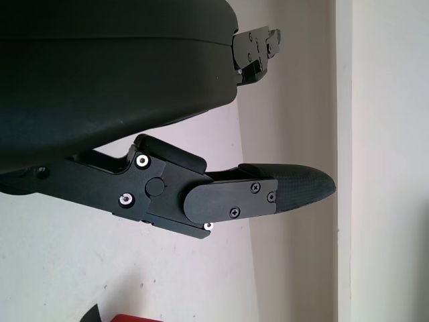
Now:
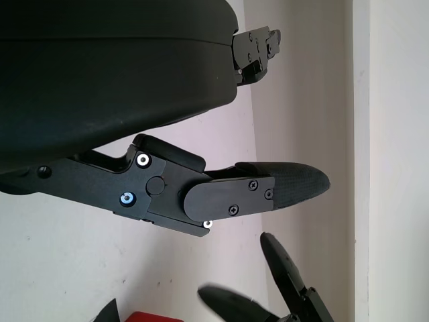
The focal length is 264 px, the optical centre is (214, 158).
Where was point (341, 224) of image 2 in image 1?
[325, 215]
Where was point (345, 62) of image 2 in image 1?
[328, 57]
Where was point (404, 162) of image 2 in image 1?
[385, 155]
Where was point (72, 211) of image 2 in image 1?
[48, 225]
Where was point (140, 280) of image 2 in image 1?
[122, 283]
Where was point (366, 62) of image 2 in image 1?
[348, 57]
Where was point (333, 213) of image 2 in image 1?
[317, 205]
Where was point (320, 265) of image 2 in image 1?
[306, 255]
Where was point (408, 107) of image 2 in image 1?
[389, 101]
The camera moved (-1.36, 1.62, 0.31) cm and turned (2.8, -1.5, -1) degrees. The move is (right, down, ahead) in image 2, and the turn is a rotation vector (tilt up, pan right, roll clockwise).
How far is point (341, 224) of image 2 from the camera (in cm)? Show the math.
In image 1: (325, 215)
Lens distortion: small
Corrected for the turn = (325, 215) rotated by (-2.8, 1.5, 1) degrees = (333, 231)
Disparity in x = 333 - 341 = -8 px, too small to triangulate
Estimated depth ≈ 51.3 cm
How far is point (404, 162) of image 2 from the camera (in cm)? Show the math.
In image 1: (385, 155)
Lens distortion: small
Corrected for the turn = (385, 155) rotated by (-2.8, 1.5, 1) degrees = (395, 171)
Disparity in x = 395 - 404 = -9 px, too small to triangulate
Estimated depth ≈ 45.4 cm
